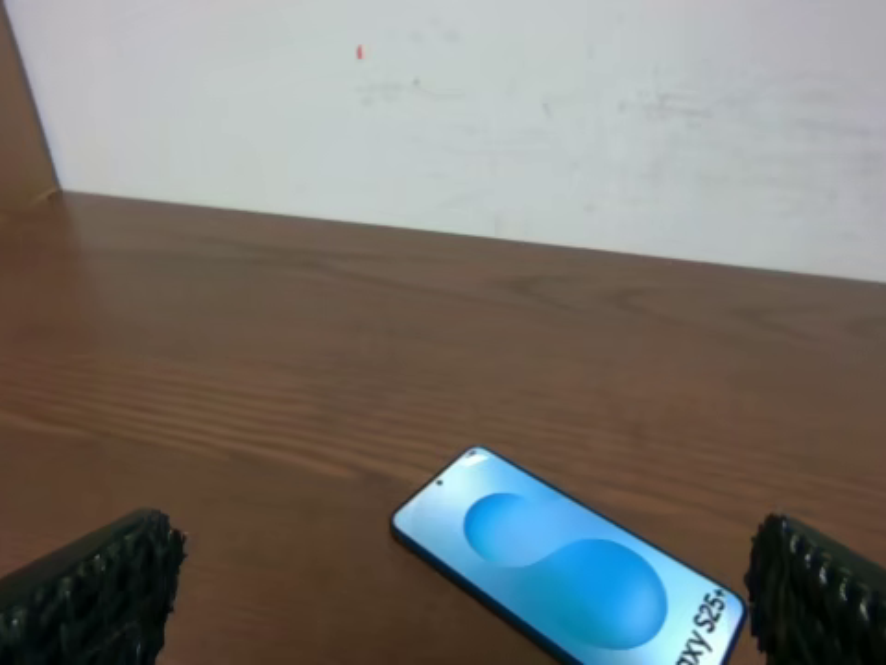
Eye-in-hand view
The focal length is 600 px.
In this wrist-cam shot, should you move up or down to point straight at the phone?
down

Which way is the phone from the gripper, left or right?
right

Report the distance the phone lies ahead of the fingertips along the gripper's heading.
11.8 cm

